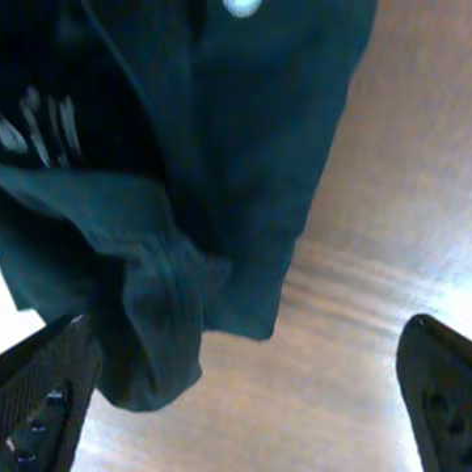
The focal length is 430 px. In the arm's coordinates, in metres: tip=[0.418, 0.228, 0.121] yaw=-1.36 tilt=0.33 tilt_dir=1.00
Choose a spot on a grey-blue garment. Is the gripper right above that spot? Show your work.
Grey-blue garment: pixel (265, 66)
Going straight down, the gripper lands at: (307, 253)
Offset right in the picture ≈ -0.015 m
Offset up in the picture ≈ 0.085 m
Picture right, in the arm's axes = (cos(yaw), sin(yaw)) = (cos(-1.36), sin(-1.36)) = (0.209, -0.978)
Picture up, in the arm's axes = (-sin(yaw), cos(yaw)) = (0.978, 0.209)
Move = offset right * picture right + offset up * picture up = -0.015 * (0.209, -0.978) + 0.085 * (0.978, 0.209) = (0.080, 0.032) m
New position = tip + move = (0.418, 0.228) + (0.080, 0.032) = (0.498, 0.260) m
Distance to move = sqrt(0.080^2 + 0.032^2) = 0.086 m
Lined up (within 0.02 m)? 0.086 >= 0.02, so no
